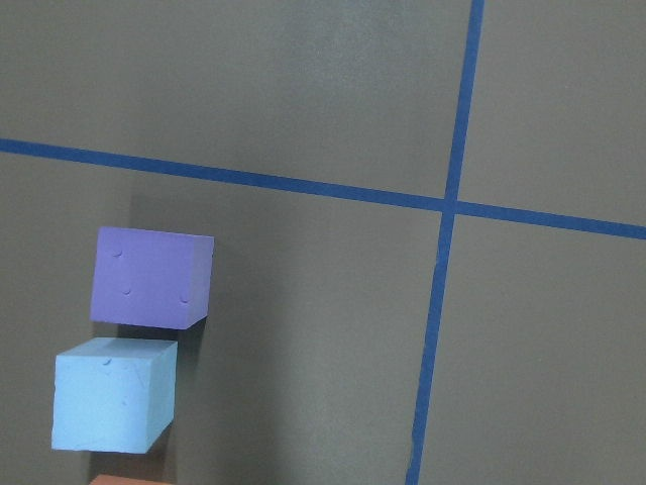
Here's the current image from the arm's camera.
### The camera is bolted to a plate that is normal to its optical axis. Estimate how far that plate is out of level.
About 2 deg.

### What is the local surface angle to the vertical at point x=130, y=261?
About 89 deg.

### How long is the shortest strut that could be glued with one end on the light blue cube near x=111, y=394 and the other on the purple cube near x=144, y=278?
About 2 centimeters.

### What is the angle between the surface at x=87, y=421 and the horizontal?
About 8 deg.

